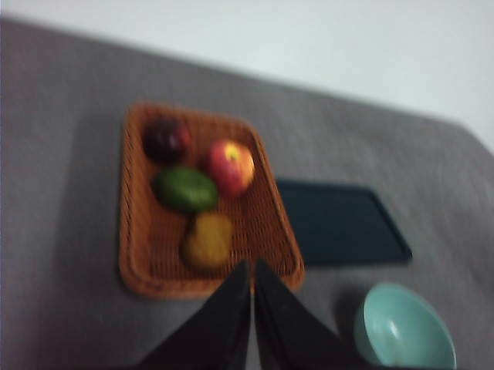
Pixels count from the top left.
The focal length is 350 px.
Operator: Calculate the distance from the bowl @ (402, 328) to the plate @ (343, 223). In m, please. Digits only.
Robot: 0.178
Operator: Estimate the green fruit's real width, not how big it looks in the image. In m, please. Digits only.
Robot: 0.078
Operator: What's the z-distance of the bowl from the camera in m? Digits only.
Robot: 0.451
